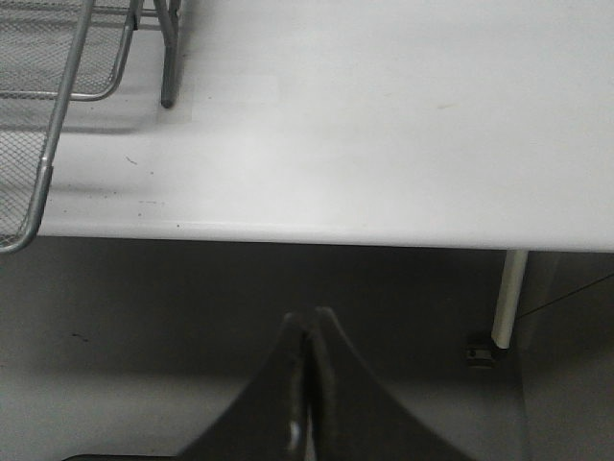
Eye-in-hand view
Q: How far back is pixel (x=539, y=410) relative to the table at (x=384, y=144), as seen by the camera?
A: Pixel (x=539, y=410) sits 0.459 m further back.
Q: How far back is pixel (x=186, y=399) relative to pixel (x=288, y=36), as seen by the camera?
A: Pixel (x=186, y=399) sits 0.575 m further back.
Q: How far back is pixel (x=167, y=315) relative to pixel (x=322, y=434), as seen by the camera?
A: Pixel (x=167, y=315) sits 1.004 m further back.
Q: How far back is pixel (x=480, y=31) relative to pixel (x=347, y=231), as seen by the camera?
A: Pixel (x=480, y=31) sits 0.079 m further back.
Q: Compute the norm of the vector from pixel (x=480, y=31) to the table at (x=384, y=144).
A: They're about 0.159 m apart.
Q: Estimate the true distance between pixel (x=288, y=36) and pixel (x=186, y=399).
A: Around 0.834 m.
